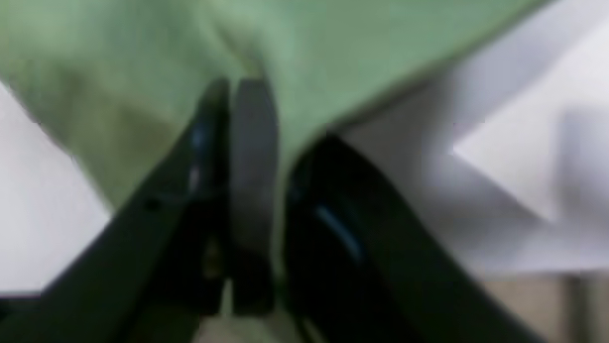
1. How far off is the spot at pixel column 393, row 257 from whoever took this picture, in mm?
74 millimeters
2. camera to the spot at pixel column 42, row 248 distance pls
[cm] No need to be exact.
20 centimeters
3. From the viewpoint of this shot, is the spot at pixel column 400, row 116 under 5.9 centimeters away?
nope
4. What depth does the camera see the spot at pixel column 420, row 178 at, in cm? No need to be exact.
13 centimeters
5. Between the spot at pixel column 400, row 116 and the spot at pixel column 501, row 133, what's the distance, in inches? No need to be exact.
1 inch
